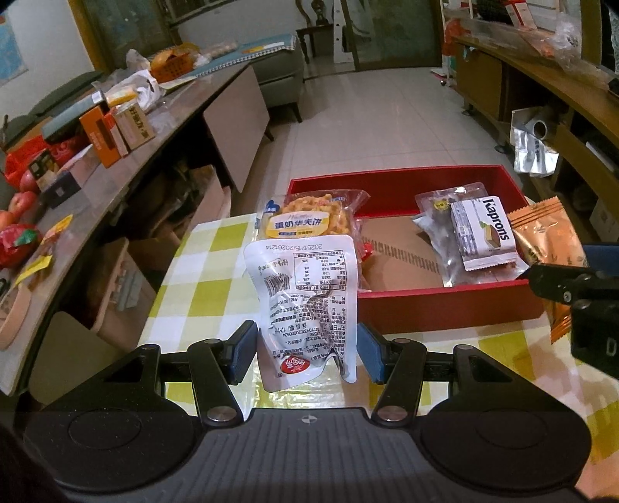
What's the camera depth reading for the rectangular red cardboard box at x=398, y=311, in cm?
24 cm
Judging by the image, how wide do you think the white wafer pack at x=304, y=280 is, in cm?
5 cm
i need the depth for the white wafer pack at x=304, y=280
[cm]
16 cm
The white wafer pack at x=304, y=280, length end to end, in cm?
8 cm
